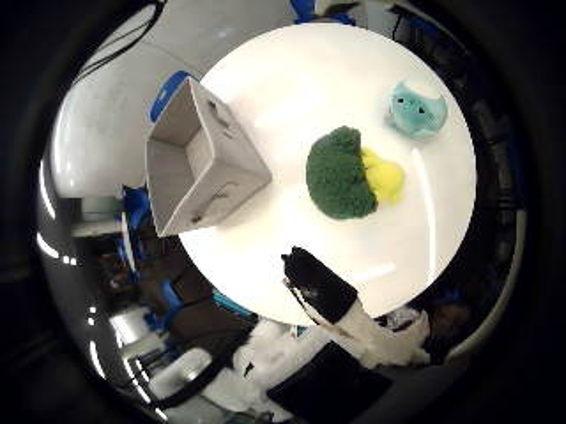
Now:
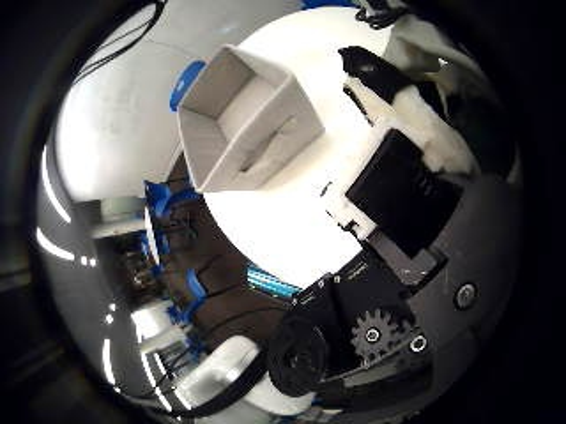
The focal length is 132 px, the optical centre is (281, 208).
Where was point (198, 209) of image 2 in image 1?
hidden
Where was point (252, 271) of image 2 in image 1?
[216, 291]
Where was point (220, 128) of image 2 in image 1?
[187, 156]
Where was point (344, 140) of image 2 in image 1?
[288, 191]
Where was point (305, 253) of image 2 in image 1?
[254, 285]
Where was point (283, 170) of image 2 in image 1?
[236, 212]
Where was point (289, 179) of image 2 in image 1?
[240, 221]
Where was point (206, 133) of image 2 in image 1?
[171, 168]
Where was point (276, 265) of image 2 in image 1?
[233, 292]
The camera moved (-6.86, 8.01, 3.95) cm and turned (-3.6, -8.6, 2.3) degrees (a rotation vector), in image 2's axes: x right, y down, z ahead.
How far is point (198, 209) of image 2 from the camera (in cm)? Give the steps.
In image 1: hidden, so can't triangulate
Depth by eye ≈ 212.0 cm
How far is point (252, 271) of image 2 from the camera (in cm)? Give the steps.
In image 1: (216, 291)
Lens distortion: too large to triangulate
Depth by eye ≈ 46.9 cm
